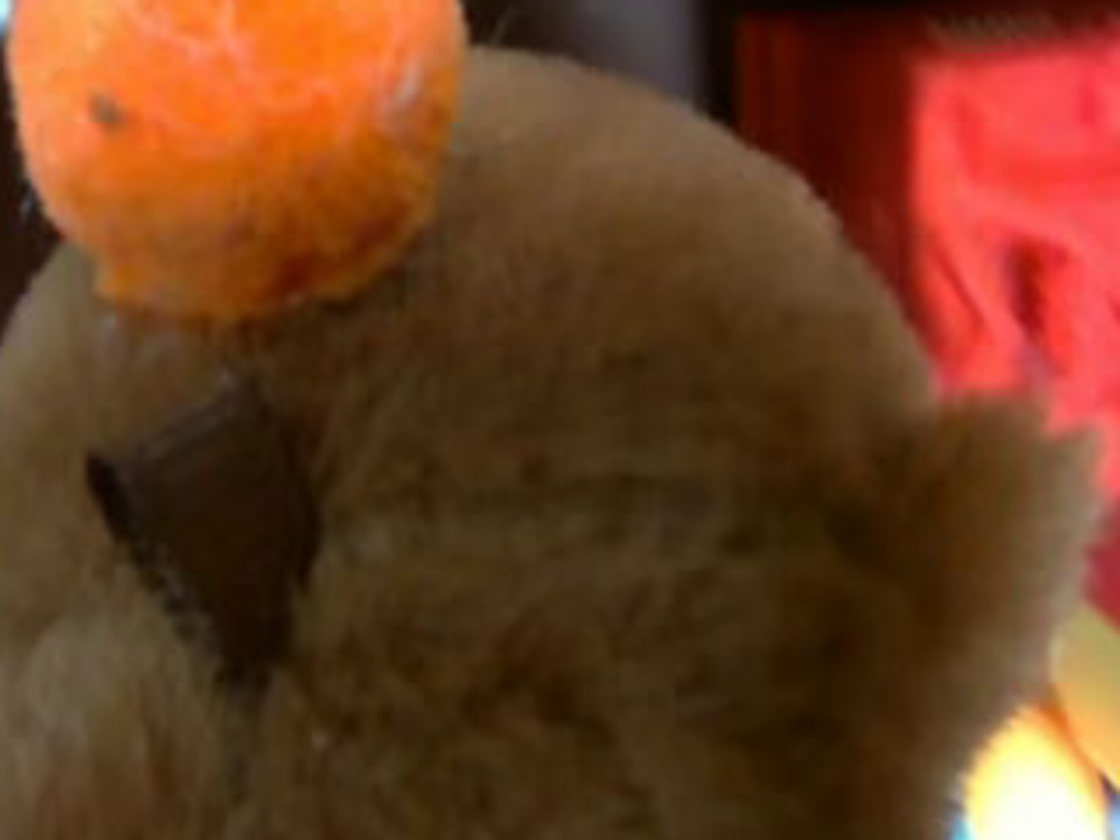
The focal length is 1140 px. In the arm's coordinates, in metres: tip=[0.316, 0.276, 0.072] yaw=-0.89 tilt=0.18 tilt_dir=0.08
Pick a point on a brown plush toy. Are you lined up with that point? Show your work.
Brown plush toy: pixel (628, 659)
Going straight down, the gripper lands at: (389, 381)
Error right in the picture ~ 0.009 m
Error up in the picture ~ 0.019 m, ignoring height (the point only appears below the landing spot because of the viewpoint)
Picture right, in the arm's axes = (cos(yaw), sin(yaw)) = (cos(-0.89), sin(-0.89)) = (0.629, -0.777)
Picture up, in the arm's axes = (-sin(yaw), cos(yaw)) = (0.777, 0.629)
Move = error right * picture right + error up * picture up = 0.009 * (0.629, -0.777) + 0.019 * (0.777, 0.629) = (0.020, 0.005) m
New position = tip + move = (0.316, 0.276) + (0.020, 0.005) = (0.336, 0.281) m
Distance to move = sqrt(0.020**2 + 0.005**2) = 0.021 m
Lined up (within 0.02 m)? 0.021 >= 0.02, so no
